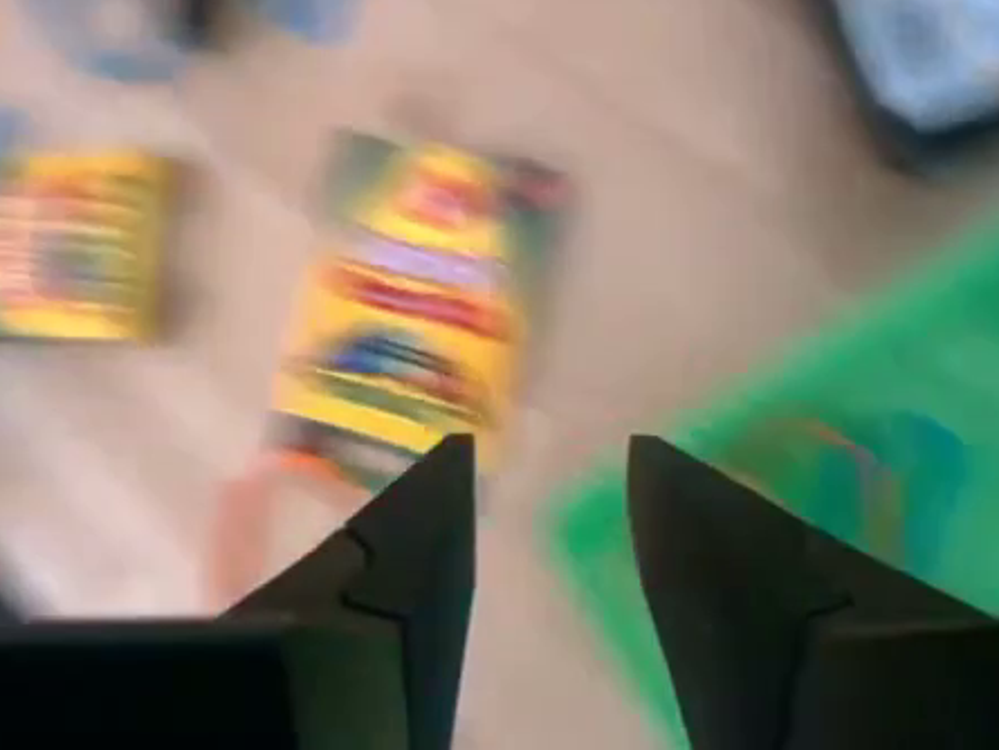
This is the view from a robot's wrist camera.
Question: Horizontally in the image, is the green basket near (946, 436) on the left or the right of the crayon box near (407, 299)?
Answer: right

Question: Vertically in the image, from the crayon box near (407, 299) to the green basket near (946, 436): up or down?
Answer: down

